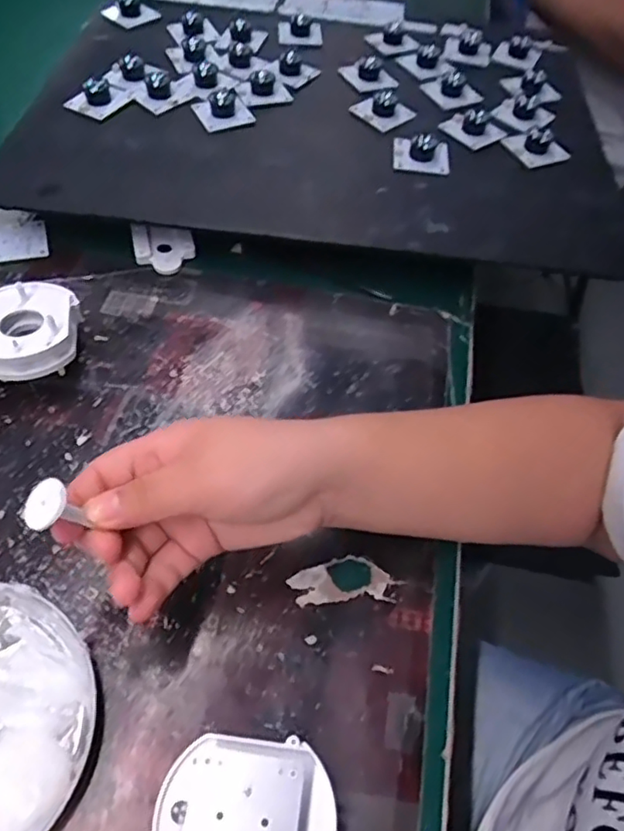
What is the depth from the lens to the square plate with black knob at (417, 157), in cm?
49.8
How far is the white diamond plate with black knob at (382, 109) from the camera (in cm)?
53.2
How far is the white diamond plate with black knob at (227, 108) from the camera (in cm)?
51.4
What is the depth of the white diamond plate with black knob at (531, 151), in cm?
51.0
